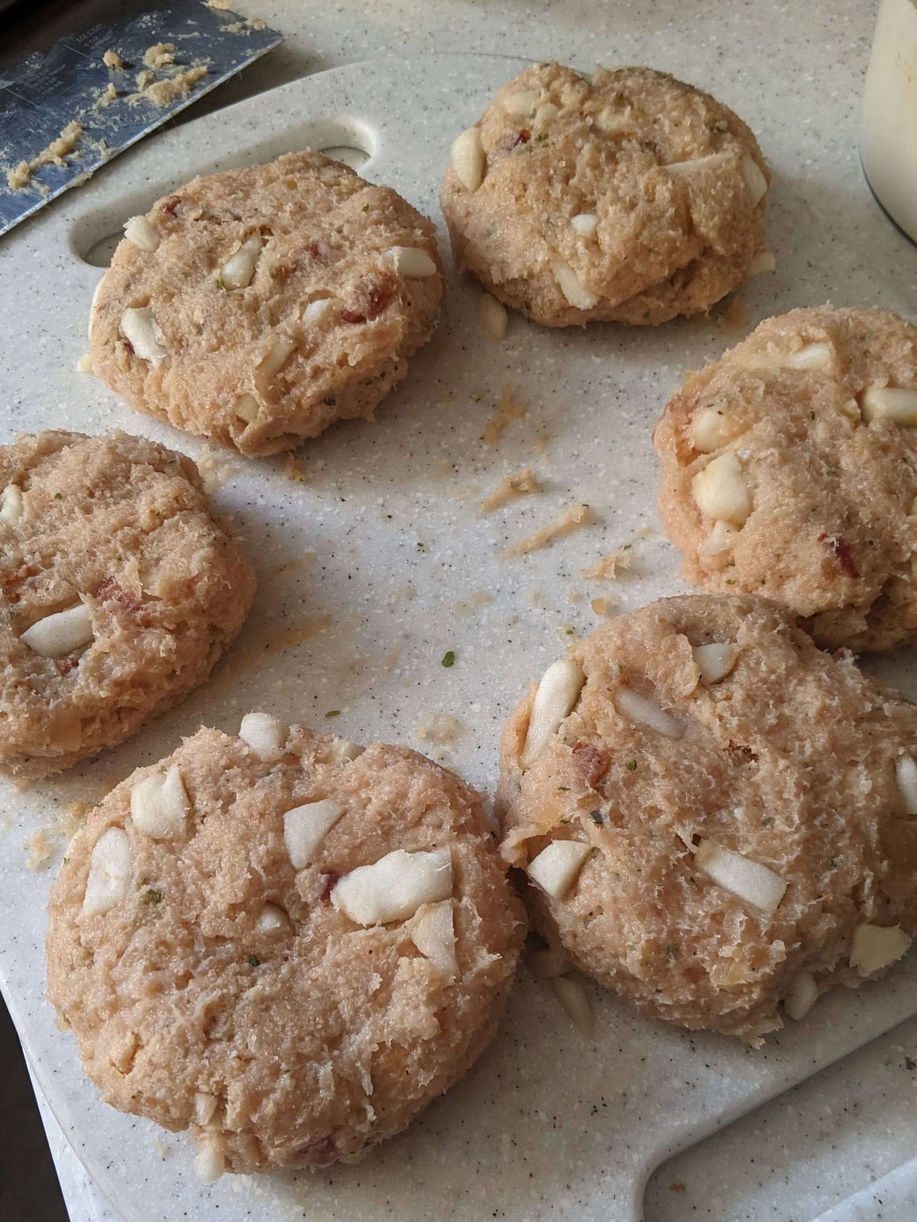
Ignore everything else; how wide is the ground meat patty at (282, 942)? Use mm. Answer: roughly 83mm
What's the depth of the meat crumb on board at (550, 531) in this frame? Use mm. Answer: Its depth is about 355mm.
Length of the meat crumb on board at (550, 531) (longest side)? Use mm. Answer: Best guess, 21mm.
